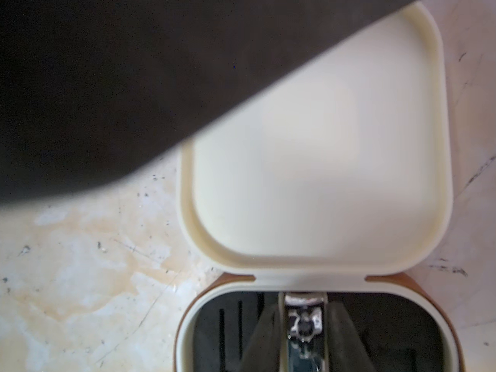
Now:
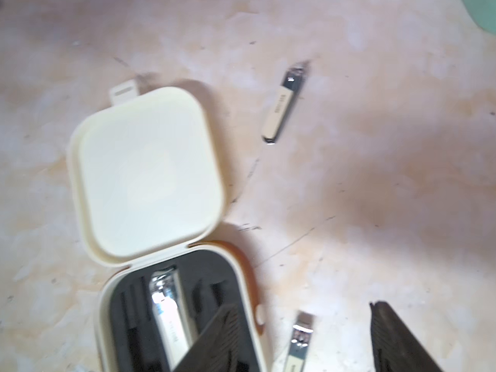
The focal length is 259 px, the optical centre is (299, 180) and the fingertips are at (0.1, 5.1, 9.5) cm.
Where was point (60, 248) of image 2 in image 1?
[117, 198]
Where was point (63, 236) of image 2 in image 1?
[125, 181]
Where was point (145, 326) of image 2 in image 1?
out of view
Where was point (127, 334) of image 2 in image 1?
out of view
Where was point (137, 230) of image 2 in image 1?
[270, 223]
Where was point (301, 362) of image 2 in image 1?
out of view
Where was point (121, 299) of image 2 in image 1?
[219, 320]
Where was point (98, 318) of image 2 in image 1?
[180, 340]
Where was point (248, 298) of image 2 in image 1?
out of view
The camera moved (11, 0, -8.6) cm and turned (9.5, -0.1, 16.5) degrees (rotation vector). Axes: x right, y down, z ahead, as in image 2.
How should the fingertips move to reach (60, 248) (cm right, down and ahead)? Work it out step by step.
Same point in image 1: (117, 198)
Lens distortion: small
Without the rotation = (117, 198) rotated by (-9.5, 0.1, -16.5) degrees = (129, 295)
Disparity in x = 129 - 60 = 69 px
Pixels from centre = 129 - 299 = -170 px
Depth = (focal length * move right - pixels from centre * move ahead) / disparity = (259 * 11 - (-170) * (-8.6)) / 69 = (2849 - 1462) / 69 = 1387 / 69 = 20.1 cm
Right of the camera ~ -18.6 cm
Down from the camera ~ 5.0 cm
From the fingertips = (right, down, depth) - fingertips = (-18.6, 5.0, 20.1) - (0.1, 5.1, 9.5) = (-18.7, -0.1, 10.6) cm
Would closing now pinch that exact spot? no
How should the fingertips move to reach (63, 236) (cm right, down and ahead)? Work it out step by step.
Same point in image 1: (125, 181)
Lens distortion: small
Without the rotation = (125, 181) rotated by (-9.5, 0.1, -16.5) degrees = (134, 275)
Disparity in x = 134 - 63 = 71 px
Pixels from centre = 134 - 299 = -165 px
Depth = (focal length * move right - pixels from centre * move ahead) / disparity = (259 * 11 - (-165) * (-8.6)) / 71 = (2849 - 1419) / 71 = 1430 / 71 = 20.1 cm
Right of the camera ~ -18.4 cm
Down from the camera ~ 4.1 cm
From the fingertips = (right, down, depth) - fingertips = (-18.4, 4.1, 20.1) - (0.1, 5.1, 9.5) = (-18.5, -1.0, 10.6) cm
Would closing now pinch that exact spot? no
